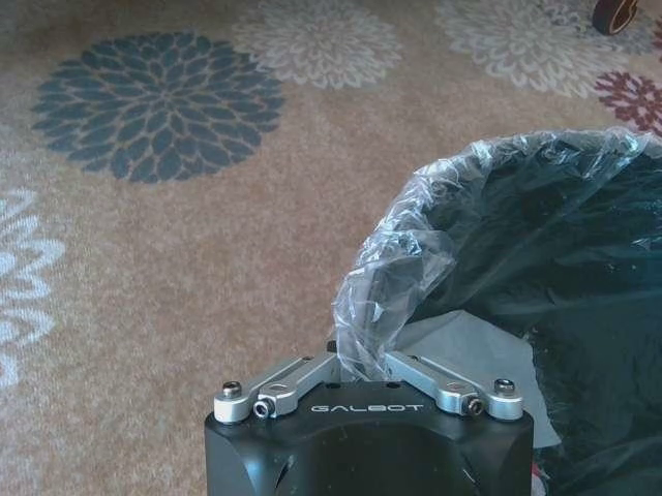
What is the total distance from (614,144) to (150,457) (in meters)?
0.434

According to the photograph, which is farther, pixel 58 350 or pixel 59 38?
pixel 59 38

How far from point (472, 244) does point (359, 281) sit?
83mm

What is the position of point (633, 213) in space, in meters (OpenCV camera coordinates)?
(0.159, -0.021, 0.214)

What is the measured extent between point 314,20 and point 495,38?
1.319 feet

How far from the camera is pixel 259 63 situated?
732 mm

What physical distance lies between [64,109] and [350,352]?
661 millimetres

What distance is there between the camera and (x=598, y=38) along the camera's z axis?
3.142ft

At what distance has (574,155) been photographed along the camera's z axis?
195 millimetres

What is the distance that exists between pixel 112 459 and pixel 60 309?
6.86 inches

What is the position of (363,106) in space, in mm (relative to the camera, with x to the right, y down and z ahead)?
(53, -254, 702)

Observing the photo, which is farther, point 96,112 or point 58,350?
point 96,112

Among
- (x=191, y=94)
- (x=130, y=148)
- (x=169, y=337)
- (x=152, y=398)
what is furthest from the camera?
(x=191, y=94)

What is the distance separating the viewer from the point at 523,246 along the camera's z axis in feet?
0.733

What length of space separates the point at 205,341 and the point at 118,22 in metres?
0.657

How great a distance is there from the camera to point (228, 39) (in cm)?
76.1

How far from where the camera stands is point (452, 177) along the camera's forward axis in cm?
18.5

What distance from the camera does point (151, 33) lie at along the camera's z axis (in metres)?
0.740

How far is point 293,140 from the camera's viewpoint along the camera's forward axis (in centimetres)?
63.7

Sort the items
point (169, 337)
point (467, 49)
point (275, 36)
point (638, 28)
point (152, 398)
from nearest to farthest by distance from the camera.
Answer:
point (152, 398) < point (169, 337) < point (275, 36) < point (467, 49) < point (638, 28)

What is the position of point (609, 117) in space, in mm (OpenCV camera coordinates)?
(539, -266, 786)

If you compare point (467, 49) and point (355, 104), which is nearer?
point (355, 104)

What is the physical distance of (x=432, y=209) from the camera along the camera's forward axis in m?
0.183
